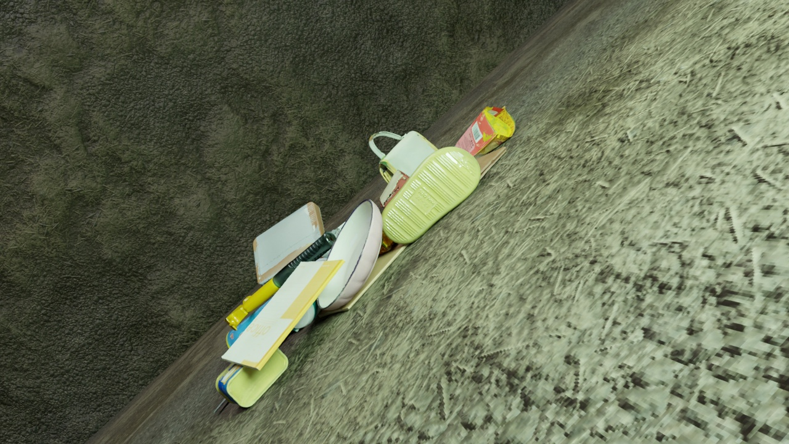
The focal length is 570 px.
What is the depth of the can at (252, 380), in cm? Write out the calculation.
Opposite edges: (227, 400), (279, 348)
True span across the view ≈ 11.3 cm
Span in pixels = √((279 - 227)² + (400 - 348)²) = 74 px
Distance = focal length · true span / span in pixels = 570 · 11.3 / 74 = 87.0 cm
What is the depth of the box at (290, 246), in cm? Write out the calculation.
Opposite edges: (255, 265), (320, 210)
True span across the view ≈ 18.6 cm
Span in pixels = √((320 - 255)² + (265 - 210)²) = 85 px
Distance = focal length · true span / span in pixels = 570 · 18.6 / 85 = 124.7 cm
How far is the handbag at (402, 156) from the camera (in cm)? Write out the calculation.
Opposite edges: (370, 148), (437, 148)
True span across the view ≈ 16.6 cm
Span in pixels = 437 - 370 = 67 px
Distance = focal length · true span / span in pixels = 570 · 16.6 / 67 = 141.2 cm
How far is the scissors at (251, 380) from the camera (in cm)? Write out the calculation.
Opposite edges: (226, 401), (279, 349)
True span across the view ≈ 13.7 cm
Span in pixels = √((279 - 226)² + (401 - 349)²) = 74 px
Distance = focal length · true span / span in pixels = 570 · 13.7 / 74 = 105.5 cm
